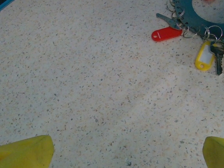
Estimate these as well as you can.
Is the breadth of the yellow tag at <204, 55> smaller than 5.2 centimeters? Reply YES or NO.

YES

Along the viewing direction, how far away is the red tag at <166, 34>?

24.0 centimeters or so.

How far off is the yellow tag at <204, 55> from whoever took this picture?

The yellow tag at <204, 55> sits about 22.0 centimeters away.

